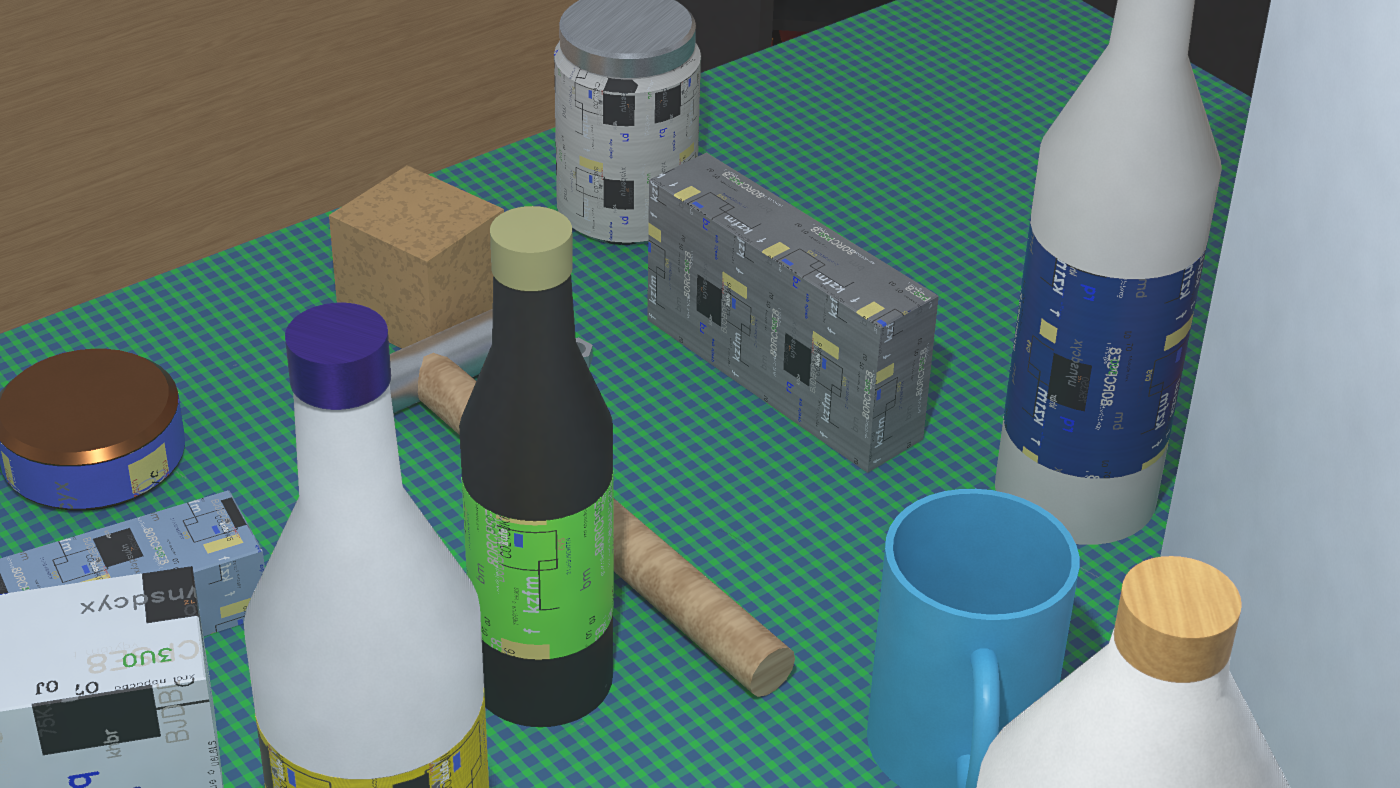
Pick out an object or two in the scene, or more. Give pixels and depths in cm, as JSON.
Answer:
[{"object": "can", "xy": [90, 429], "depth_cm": 106.0}, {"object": "bottle", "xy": [538, 487], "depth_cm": 88.8}]

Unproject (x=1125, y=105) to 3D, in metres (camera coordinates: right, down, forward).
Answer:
(0.172, -0.117, 0.942)

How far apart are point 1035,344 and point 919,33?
458 mm

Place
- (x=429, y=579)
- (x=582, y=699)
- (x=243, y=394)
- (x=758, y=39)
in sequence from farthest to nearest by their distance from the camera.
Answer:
(x=758, y=39) → (x=243, y=394) → (x=582, y=699) → (x=429, y=579)

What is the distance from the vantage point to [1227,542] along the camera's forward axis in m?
0.845

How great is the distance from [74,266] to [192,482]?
1790 millimetres

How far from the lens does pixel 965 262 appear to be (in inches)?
48.84

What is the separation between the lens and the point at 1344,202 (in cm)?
71.7

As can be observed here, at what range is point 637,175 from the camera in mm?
1211

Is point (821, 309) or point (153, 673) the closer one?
point (153, 673)

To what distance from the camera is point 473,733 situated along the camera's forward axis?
2.524 feet

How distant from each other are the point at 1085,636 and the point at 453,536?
288 millimetres

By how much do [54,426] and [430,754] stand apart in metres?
0.386

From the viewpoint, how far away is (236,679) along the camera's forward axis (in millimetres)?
988

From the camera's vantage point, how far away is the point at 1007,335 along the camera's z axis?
1.191 metres

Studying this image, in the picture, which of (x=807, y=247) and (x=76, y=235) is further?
(x=76, y=235)

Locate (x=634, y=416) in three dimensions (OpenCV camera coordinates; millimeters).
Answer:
(-32, 11, 1132)

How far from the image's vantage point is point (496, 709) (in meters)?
0.972
